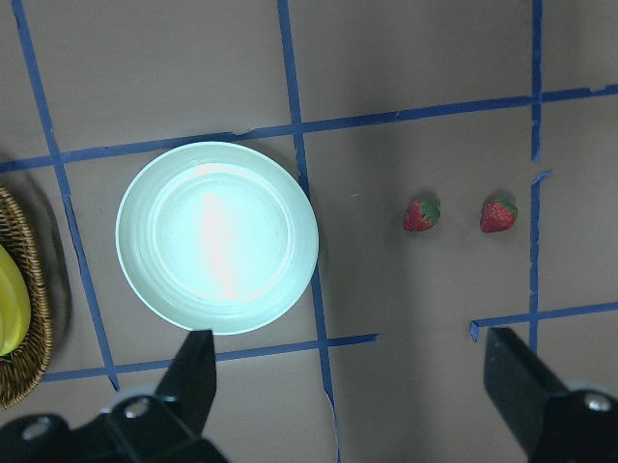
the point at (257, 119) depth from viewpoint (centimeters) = 44.0
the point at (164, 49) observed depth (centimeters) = 42.0
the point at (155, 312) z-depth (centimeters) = 45.8
